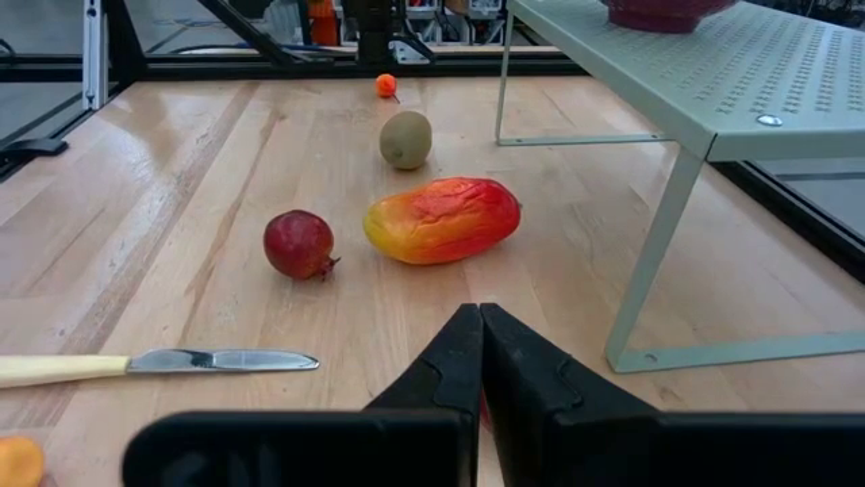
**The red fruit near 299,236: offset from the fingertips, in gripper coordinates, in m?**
0.105m left, then 0.045m down, then 0.188m forward

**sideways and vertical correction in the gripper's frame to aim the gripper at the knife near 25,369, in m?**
0.244m left, then 0.097m down

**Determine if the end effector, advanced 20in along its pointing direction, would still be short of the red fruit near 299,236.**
no

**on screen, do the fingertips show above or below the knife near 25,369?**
above

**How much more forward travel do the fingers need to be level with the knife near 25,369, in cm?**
approximately 10.8cm

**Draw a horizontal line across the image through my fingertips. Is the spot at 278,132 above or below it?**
above

